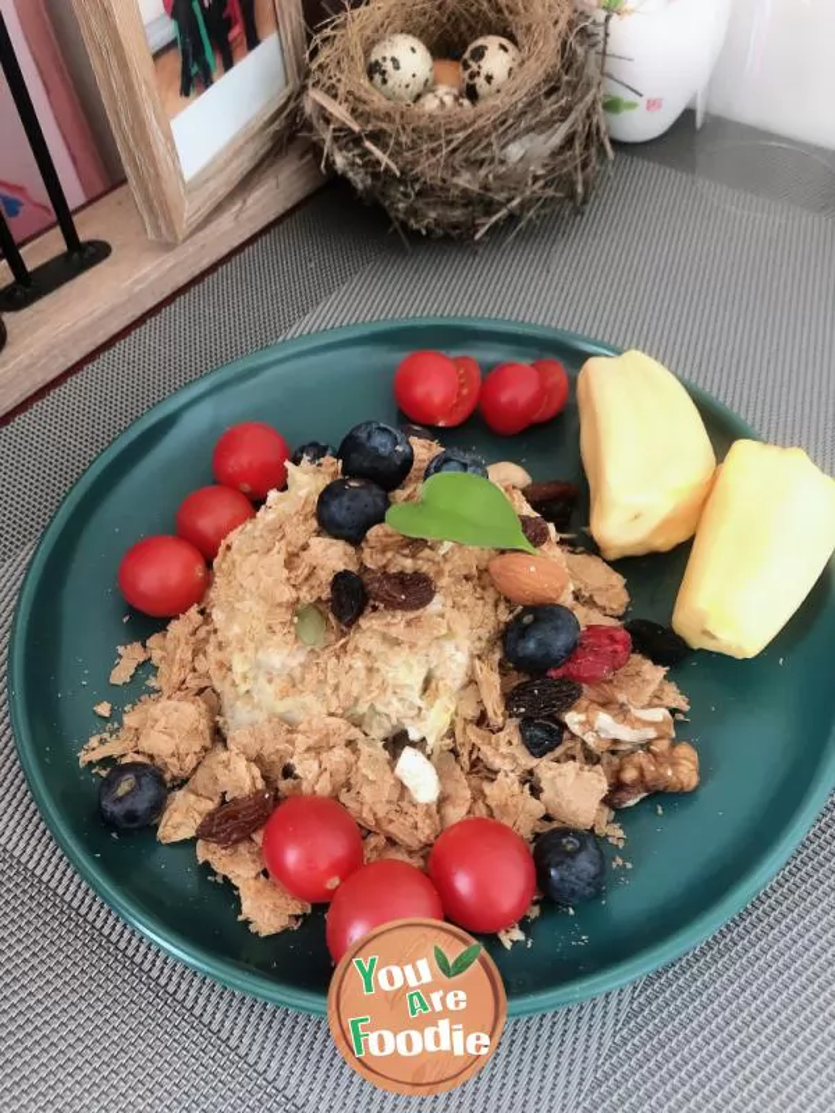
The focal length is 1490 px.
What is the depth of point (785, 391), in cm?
52.5
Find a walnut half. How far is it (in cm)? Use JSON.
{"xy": [653, 772], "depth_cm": 38.4}
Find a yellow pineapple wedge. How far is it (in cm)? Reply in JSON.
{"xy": [642, 455], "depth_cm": 43.0}
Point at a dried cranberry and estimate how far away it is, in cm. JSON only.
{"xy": [596, 655], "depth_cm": 39.6}
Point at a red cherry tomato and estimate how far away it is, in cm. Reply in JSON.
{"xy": [482, 874], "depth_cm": 36.0}
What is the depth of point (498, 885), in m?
0.359
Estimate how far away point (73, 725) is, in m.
0.403
